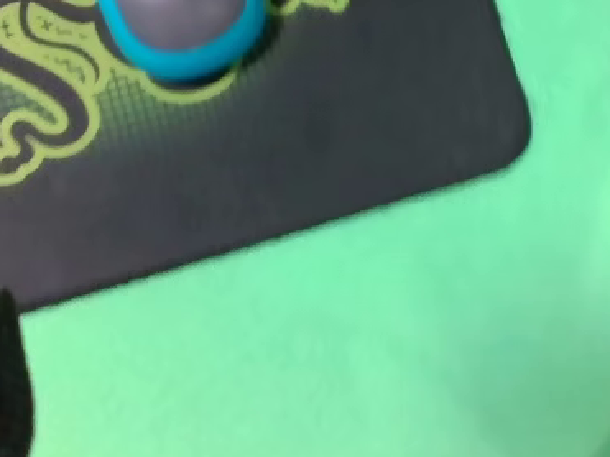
Q1. Operator question: is the green snake logo at [35, 33] on the right of the gripper? Write 1 for yes and 0 for no.
A1. 0

Q2. Given the gripper's current pointing direction, how far ahead of the fingertips is the green snake logo at [35, 33], in cm?
A2. 23.3

